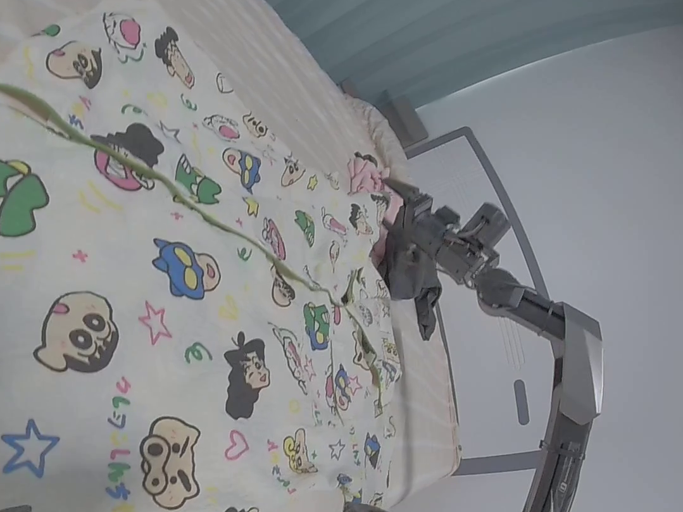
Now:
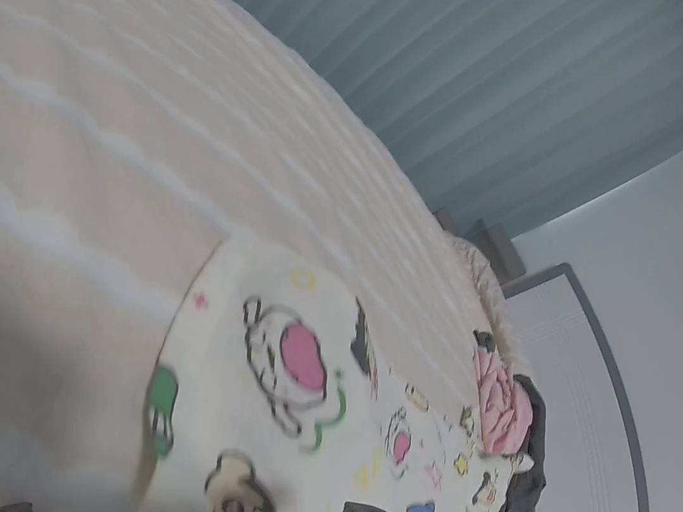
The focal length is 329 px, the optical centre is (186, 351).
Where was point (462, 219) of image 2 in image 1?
[366, 90]
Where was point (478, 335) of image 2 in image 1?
[360, 155]
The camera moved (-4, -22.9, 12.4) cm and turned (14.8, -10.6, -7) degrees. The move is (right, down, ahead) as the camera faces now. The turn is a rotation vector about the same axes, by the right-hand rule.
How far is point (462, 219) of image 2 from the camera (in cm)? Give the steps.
Same point in image 1: (366, 90)
Lens distortion: too large to triangulate
Depth ≈ 127.9 cm
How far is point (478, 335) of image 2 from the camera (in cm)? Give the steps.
Same point in image 1: (360, 155)
Lens distortion: too large to triangulate
Depth ≈ 63.2 cm
